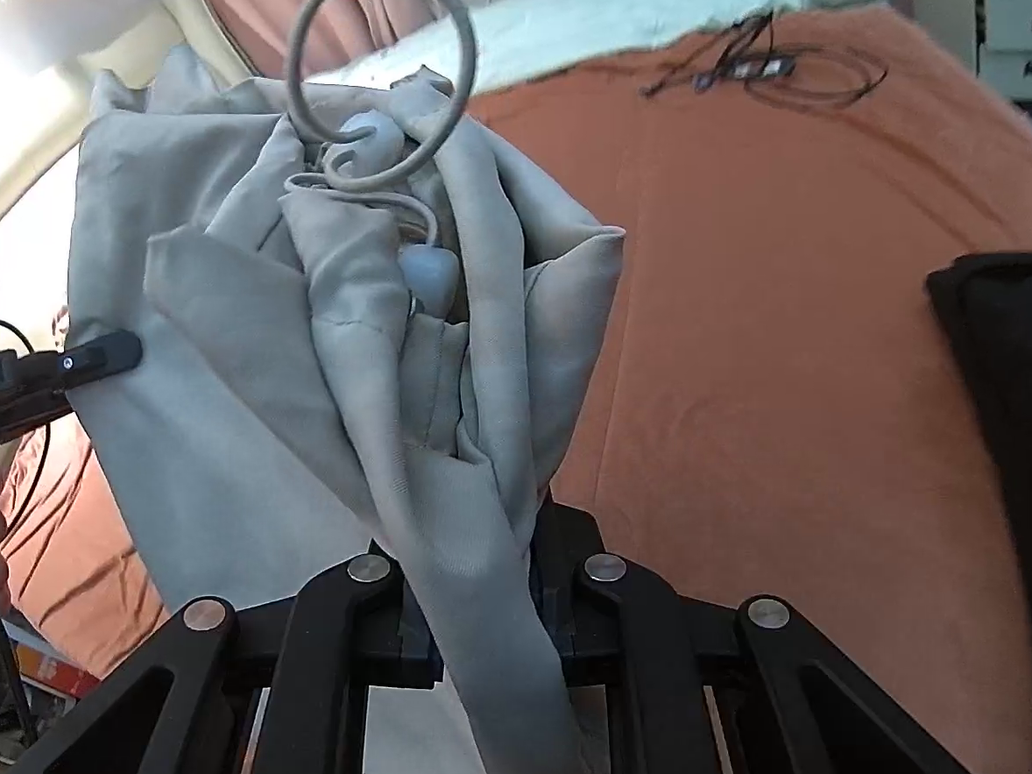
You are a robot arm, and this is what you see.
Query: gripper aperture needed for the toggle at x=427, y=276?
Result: 0.011m
